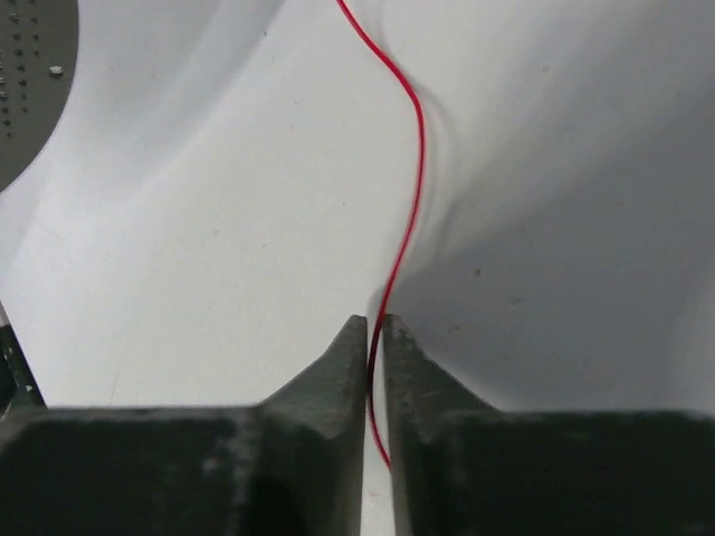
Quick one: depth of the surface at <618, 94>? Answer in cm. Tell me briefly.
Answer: Roughly 11.5 centimetres.
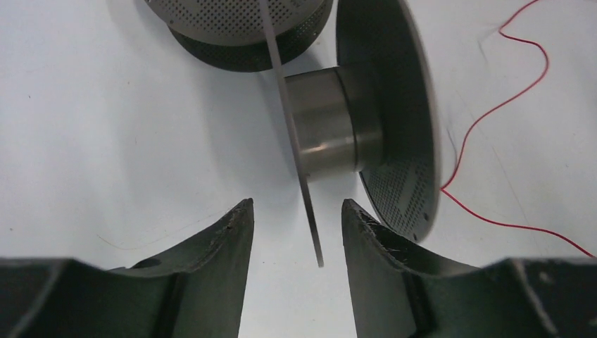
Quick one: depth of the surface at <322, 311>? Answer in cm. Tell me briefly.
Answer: Roughly 31.6 centimetres.
